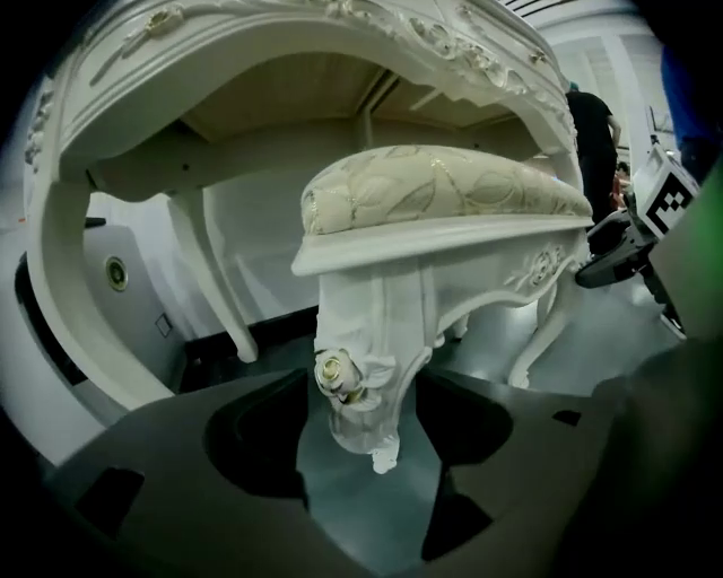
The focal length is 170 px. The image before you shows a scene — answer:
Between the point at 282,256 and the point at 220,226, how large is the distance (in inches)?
7.94

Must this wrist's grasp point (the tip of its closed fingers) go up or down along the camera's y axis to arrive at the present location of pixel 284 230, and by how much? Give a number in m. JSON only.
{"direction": "up", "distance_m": 0.215}

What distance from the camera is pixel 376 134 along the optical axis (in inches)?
12.81

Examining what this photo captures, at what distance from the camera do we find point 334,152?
14.91 inches

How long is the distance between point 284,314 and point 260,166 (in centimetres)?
45.3

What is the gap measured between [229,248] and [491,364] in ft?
2.70

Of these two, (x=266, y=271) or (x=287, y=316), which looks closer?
(x=266, y=271)

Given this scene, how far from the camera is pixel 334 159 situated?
0.39m

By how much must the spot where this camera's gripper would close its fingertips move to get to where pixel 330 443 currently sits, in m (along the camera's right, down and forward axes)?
(-0.079, 0.273, 0.168)

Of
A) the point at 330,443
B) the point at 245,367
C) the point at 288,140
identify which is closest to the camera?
the point at 330,443

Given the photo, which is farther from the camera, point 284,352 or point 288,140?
point 284,352

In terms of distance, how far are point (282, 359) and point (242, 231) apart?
1.333 feet

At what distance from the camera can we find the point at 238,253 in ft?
1.40

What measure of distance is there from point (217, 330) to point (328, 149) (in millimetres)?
668

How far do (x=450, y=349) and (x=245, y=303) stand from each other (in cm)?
65.7

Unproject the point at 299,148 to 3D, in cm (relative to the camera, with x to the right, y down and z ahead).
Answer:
(-16.4, -35.4, 34.5)

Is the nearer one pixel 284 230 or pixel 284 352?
pixel 284 230

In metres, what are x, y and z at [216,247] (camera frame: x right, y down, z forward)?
(-0.431, -0.116, 0.396)

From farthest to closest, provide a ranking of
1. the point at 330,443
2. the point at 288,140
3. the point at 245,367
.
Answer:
the point at 245,367 → the point at 288,140 → the point at 330,443

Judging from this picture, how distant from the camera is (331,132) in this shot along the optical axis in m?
0.34

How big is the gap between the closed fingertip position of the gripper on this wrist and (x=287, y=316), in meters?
0.52

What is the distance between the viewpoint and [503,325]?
497 millimetres

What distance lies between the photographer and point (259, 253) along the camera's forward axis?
17.55 inches

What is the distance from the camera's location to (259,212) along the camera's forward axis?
0.40 metres

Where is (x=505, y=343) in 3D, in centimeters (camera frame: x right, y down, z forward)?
(44.9, 18.0, 43.7)

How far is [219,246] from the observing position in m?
0.40
